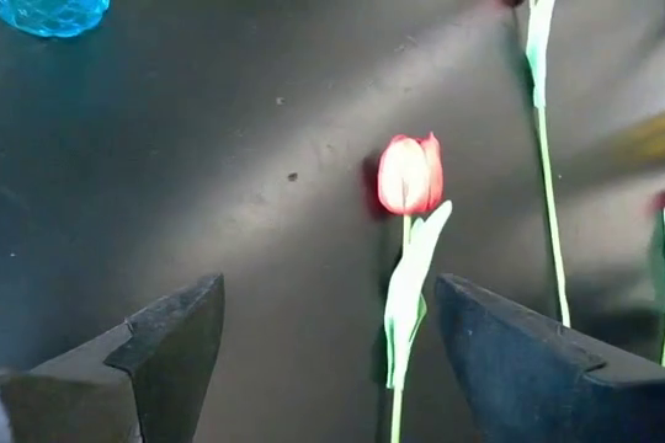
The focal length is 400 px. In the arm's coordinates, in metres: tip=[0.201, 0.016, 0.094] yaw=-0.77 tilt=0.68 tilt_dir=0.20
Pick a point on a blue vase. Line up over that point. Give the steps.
Blue vase: at (42, 17)
Spot straight below the gripper: (234, 299)
Offset right in the picture ≈ -0.094 m
Offset up in the picture ≈ 0.120 m
Picture right, in the arm's axes = (cos(yaw), sin(yaw)) = (cos(-0.77), sin(-0.77)) = (0.718, -0.696)
Picture up, in the arm's axes = (-sin(yaw), cos(yaw)) = (0.696, 0.718)
Move = offset right × picture right + offset up × picture up = -0.094 × (0.718, -0.696) + 0.120 × (0.696, 0.718) = (0.016, 0.152) m
Goal = tip + move = (0.201, 0.016) + (0.016, 0.152) = (0.217, 0.168) m
Distance to move = √(0.016² + 0.152²) = 0.153 m
Lined up to begin with (within 0.02 m)? 0.153 ≥ 0.02, so no
